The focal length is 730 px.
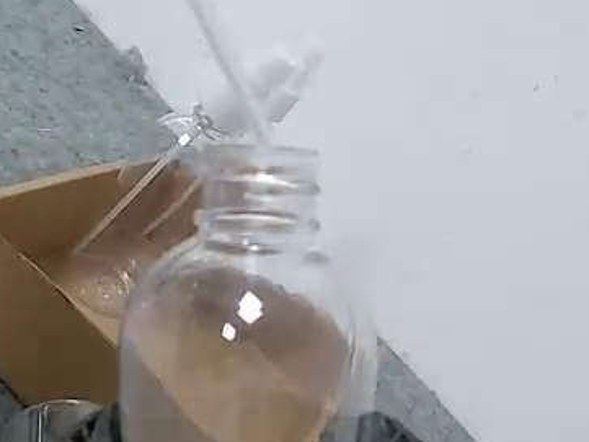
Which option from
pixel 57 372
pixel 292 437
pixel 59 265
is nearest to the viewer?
pixel 292 437

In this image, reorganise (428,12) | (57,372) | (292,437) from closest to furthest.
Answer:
(292,437) → (57,372) → (428,12)

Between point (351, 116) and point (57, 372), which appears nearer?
point (57, 372)

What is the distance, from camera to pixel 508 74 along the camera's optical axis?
1.486 ft

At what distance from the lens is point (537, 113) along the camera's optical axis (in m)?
0.447

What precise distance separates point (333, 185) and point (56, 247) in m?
0.224

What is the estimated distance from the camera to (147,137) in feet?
1.643

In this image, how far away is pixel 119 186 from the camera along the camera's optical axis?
0.350 meters

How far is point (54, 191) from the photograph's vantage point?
0.972 ft

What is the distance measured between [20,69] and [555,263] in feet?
1.133

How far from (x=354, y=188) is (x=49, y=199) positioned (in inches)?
9.80

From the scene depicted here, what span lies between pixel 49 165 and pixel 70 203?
0.090 m

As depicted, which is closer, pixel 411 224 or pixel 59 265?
pixel 59 265

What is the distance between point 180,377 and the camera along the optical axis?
11.6 cm

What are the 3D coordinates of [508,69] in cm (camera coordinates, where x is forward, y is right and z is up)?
(45.3, 12.6, 8.9)

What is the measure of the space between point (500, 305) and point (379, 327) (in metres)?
0.081

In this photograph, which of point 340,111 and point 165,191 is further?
point 340,111

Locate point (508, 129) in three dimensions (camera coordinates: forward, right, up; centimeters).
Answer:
(45.4, 12.8, 5.4)

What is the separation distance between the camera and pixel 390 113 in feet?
1.600

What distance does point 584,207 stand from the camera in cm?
43.7

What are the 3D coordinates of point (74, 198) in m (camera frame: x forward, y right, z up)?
(0.316, -0.095, 0.010)

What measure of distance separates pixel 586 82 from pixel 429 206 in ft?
0.371

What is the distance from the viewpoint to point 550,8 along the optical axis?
441 millimetres
